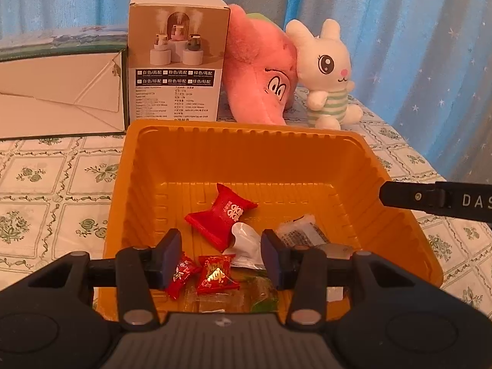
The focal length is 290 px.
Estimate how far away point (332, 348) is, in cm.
4.9
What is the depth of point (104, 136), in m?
0.382
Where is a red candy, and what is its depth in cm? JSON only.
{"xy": [215, 223], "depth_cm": 26.0}
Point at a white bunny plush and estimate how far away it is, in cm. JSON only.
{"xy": [322, 66], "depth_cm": 39.3}
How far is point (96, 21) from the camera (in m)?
0.607
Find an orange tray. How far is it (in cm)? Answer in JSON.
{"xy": [326, 174], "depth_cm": 34.2}
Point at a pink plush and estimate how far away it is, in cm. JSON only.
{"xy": [258, 77], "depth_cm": 41.2}
